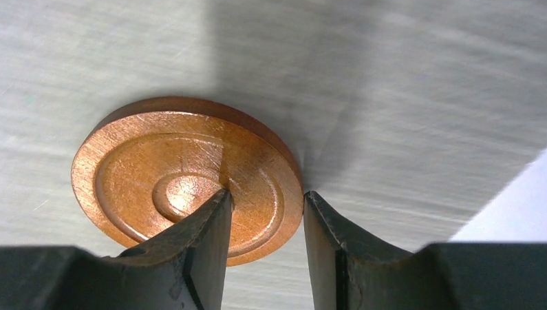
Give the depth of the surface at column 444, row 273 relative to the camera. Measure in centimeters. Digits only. 3.2
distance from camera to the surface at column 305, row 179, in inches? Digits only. 5.8
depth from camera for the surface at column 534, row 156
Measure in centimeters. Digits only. 13.7
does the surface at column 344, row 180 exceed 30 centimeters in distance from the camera No
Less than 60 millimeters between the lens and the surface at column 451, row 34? No
